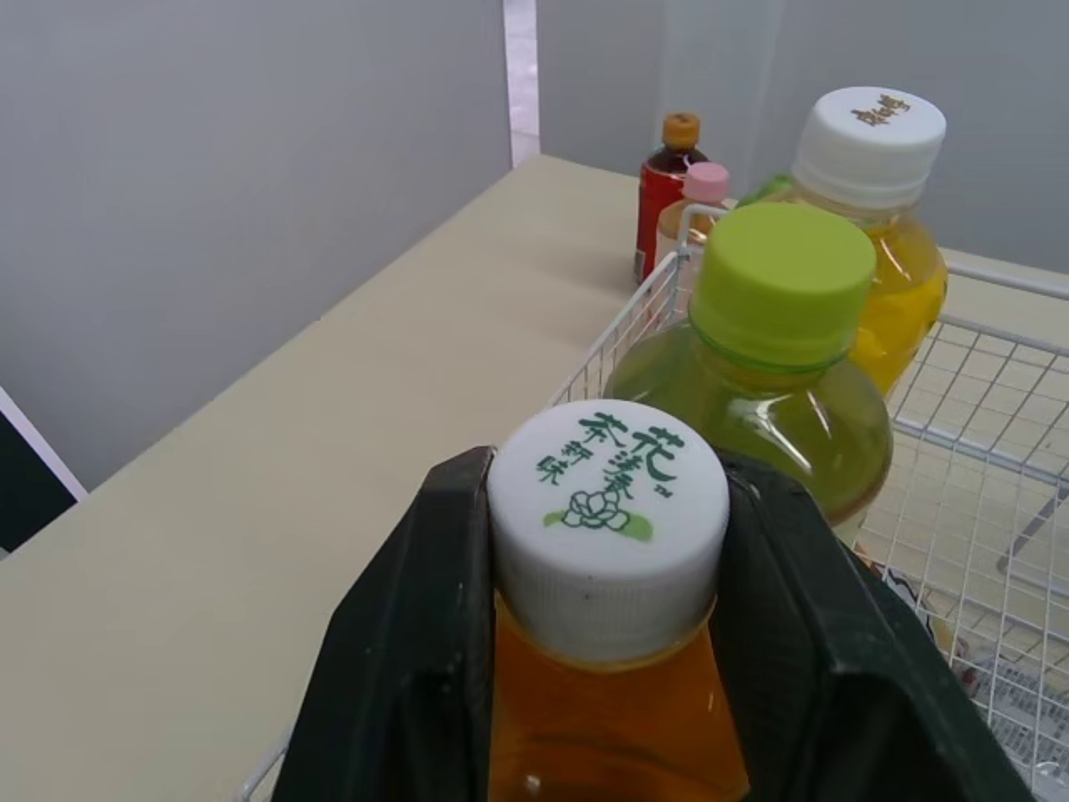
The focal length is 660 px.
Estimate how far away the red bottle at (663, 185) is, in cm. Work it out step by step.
Physical span ≈ 11.0 cm
Edge pixels: (636, 245), (696, 116)
Span in the image = √((696 − 636)² + (245 − 116)²) = 142 px
Distance = focal length × physical span / span in the image = 660 × 11.0 / 142 = 51.1 cm
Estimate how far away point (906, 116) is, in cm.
14.4
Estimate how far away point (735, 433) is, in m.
0.118
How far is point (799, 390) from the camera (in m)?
0.116
